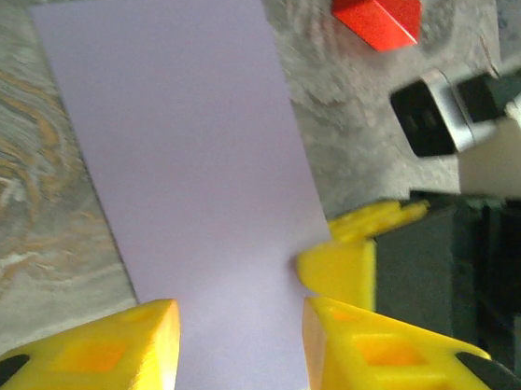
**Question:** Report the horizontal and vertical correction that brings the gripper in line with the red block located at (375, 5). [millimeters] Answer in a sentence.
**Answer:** Move the gripper 81 mm to the right and 73 mm up.

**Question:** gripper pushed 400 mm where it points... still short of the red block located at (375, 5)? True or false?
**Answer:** False.

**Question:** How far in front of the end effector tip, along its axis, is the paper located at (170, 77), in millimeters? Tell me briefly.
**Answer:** Around 96 mm forward.

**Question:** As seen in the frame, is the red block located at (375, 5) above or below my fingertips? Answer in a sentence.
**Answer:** In the frame, the red block located at (375, 5) is above the fingertips.

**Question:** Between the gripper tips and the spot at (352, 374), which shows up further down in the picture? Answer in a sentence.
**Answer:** In the picture, the spot at (352, 374) appears further down.

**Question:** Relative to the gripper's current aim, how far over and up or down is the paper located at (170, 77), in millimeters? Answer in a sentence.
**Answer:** Move the gripper 31 mm to the left and 43 mm up.

